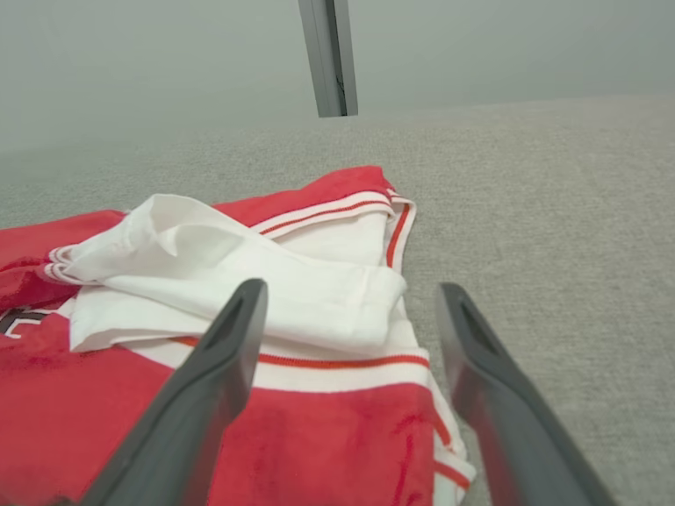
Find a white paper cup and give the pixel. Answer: I don't see any white paper cup in this image.
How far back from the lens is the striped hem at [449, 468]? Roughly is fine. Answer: Estimated at 12 cm.
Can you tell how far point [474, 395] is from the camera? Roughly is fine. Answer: 8 cm or so.
